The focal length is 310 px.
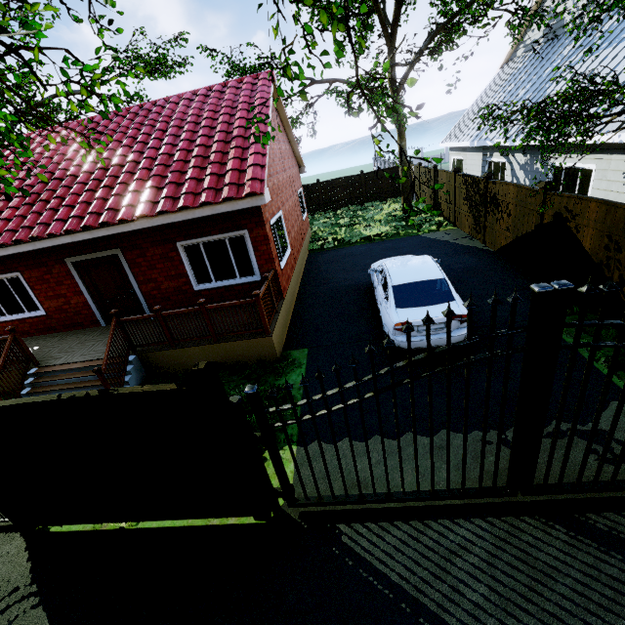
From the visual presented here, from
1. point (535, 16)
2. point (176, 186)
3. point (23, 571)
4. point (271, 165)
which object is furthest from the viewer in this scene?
point (535, 16)

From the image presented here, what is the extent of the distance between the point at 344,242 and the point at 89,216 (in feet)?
34.6

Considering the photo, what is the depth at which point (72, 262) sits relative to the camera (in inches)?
351

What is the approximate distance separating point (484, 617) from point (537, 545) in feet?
3.36

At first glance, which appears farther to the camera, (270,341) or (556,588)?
(270,341)

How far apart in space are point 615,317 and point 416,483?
5683 millimetres

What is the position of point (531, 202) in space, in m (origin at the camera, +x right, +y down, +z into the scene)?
(6.00, -3.00, 8.55)

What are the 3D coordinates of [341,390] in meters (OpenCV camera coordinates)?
(0.31, 0.84, 3.37)

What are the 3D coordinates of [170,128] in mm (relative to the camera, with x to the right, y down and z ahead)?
(-4337, -5619, 9539)

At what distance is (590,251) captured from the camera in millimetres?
6711

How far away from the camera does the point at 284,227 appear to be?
10445 mm

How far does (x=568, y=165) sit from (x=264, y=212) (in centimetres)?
938

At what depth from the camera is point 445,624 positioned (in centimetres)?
313

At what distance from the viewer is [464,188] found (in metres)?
13.1

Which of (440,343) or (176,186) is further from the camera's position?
(176,186)

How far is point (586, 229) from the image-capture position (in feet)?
22.1

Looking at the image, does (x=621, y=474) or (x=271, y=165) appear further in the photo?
(x=271, y=165)

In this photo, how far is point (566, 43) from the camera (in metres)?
12.1

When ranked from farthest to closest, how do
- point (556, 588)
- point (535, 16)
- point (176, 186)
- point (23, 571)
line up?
point (535, 16) → point (176, 186) → point (23, 571) → point (556, 588)

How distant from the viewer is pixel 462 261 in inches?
428

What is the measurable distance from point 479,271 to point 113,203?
10.6 metres

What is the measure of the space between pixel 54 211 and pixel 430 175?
17258mm

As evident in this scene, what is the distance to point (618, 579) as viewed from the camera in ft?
10.4
